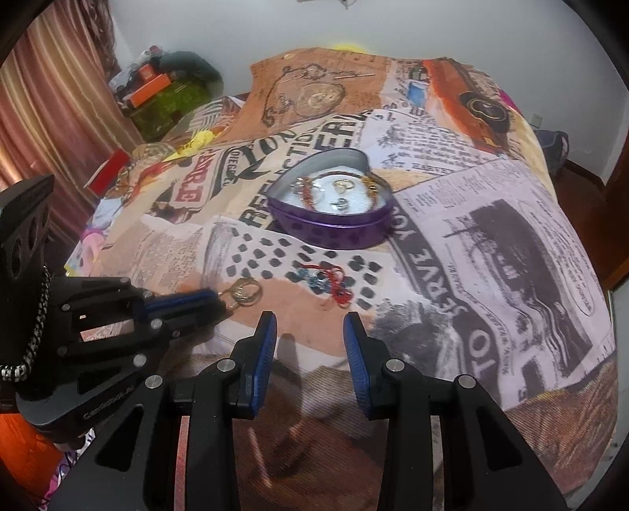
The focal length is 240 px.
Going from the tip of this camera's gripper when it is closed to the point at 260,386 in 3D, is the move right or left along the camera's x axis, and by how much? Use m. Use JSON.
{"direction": "left", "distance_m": 0.017}

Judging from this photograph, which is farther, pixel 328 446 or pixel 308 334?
pixel 308 334

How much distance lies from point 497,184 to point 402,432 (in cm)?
25.6

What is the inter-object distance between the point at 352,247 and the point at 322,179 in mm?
66

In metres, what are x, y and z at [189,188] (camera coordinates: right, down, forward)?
(-0.159, -0.098, 0.294)

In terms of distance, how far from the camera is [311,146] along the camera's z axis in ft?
0.880

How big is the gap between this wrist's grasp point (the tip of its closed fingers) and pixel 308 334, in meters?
0.012

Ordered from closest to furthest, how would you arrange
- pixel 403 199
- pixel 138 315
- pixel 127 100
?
pixel 138 315 < pixel 403 199 < pixel 127 100

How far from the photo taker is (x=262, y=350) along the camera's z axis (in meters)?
0.091

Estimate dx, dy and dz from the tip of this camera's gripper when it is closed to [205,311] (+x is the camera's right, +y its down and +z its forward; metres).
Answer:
(-0.066, -0.004, 0.014)

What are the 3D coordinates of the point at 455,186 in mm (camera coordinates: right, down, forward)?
(146, -72, 198)

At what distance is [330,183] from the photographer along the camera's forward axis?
0.198 m

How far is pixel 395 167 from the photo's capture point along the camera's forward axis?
0.230 metres

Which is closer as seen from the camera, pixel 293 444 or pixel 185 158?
pixel 293 444

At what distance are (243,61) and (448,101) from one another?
1374mm

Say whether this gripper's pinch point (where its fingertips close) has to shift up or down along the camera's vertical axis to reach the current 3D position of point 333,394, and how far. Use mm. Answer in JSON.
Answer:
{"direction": "down", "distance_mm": 29}

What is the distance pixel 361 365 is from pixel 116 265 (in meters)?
0.303

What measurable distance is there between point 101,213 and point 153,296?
855 mm

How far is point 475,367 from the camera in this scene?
100 mm

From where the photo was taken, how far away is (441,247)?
0.538 feet

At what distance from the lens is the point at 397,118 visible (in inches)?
13.35

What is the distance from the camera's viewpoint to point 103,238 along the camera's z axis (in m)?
0.556

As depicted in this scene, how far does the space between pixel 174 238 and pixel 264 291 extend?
0.143 m

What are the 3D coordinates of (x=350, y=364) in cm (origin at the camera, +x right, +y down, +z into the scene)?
(1.9, 4.4, 9.4)

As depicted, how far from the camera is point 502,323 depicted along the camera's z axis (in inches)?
4.28

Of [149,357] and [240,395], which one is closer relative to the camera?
[240,395]

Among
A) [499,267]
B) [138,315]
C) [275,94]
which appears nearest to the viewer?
[138,315]
